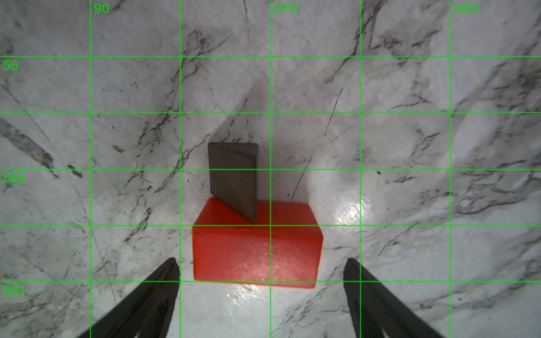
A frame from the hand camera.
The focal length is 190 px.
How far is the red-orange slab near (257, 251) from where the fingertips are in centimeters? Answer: 1.2 centimeters.
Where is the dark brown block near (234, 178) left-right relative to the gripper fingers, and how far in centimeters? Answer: Left 1.3 centimeters.
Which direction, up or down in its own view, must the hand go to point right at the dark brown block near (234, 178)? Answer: Up.
